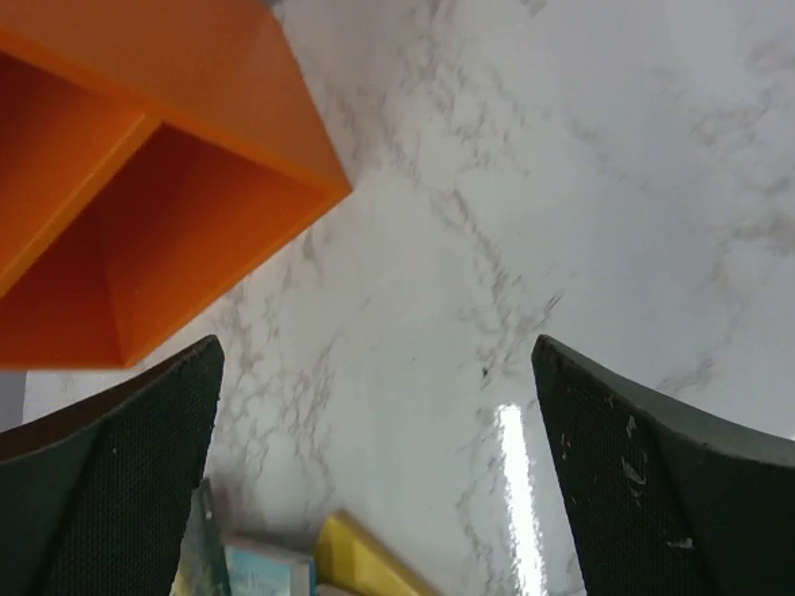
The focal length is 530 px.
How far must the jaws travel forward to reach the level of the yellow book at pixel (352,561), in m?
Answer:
About 0.007 metres.
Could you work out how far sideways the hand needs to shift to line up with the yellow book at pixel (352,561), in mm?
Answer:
Just about 19 millimetres to the left.
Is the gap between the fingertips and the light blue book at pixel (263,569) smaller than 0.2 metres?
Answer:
Nope
